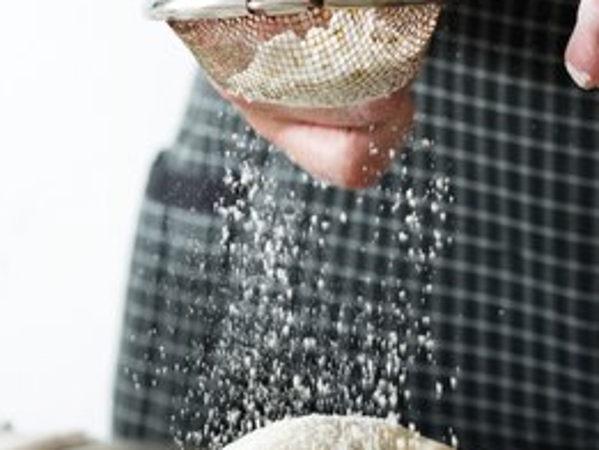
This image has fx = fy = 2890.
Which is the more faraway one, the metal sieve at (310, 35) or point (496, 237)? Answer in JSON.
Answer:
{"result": "point (496, 237)"}
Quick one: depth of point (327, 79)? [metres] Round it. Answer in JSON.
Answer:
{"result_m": 0.88}
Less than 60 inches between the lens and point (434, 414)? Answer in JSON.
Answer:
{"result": true}
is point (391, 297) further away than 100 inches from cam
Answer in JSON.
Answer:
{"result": false}
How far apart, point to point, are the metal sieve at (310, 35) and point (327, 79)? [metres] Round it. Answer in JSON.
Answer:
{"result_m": 0.03}
